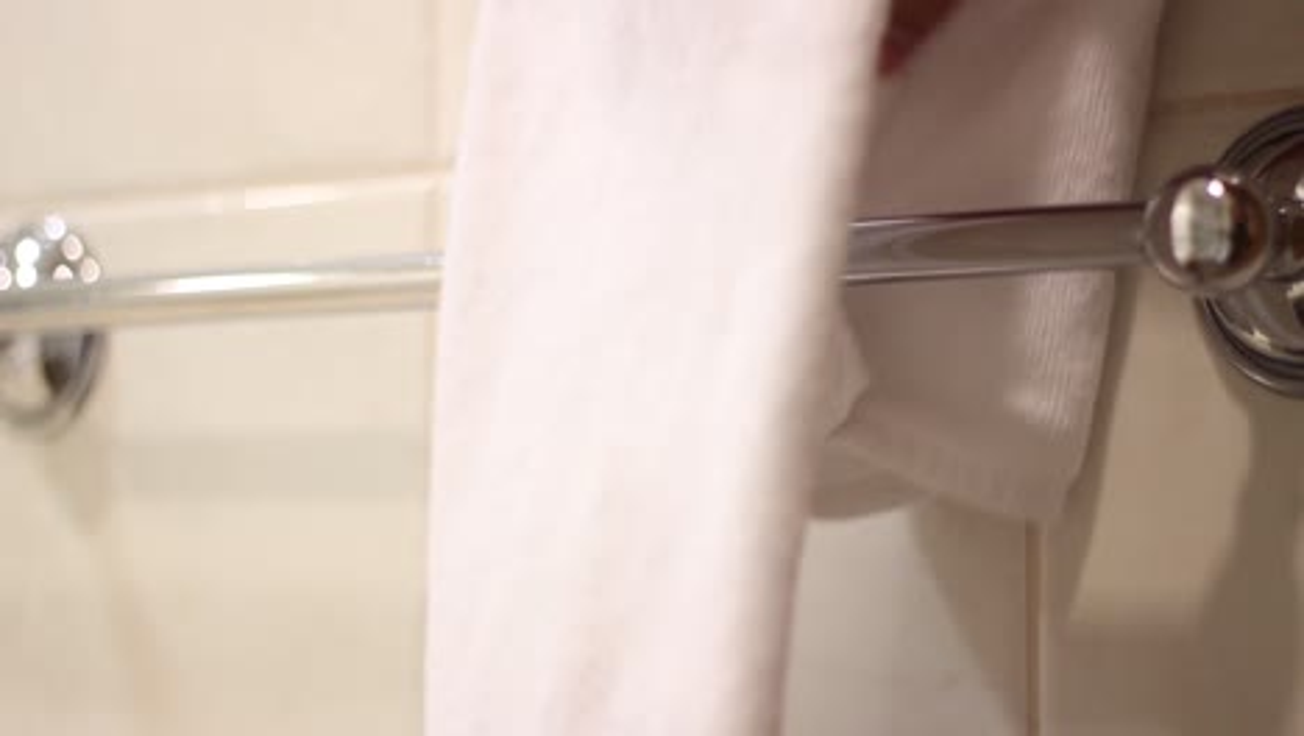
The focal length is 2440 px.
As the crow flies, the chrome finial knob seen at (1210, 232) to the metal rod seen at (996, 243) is six centimetres.
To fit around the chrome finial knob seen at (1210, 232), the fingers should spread three centimetres.
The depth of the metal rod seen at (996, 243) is sixty-four centimetres.
